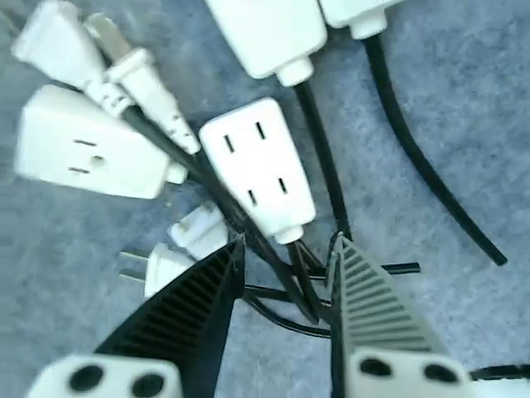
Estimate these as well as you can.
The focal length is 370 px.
check: width of the white outlet socket < 0.061 metres?
Answer:
Yes.
how long is the white outlet socket actually, not in the image
Use m.
Answer:
0.048 metres.
hey which is further back, the white outlet socket or the loose two-prong plug
Answer:
The loose two-prong plug.
dist the white outlet socket at (256, 169) to the loose two-prong plug at (161, 266), in m?
Answer:
0.070 metres.
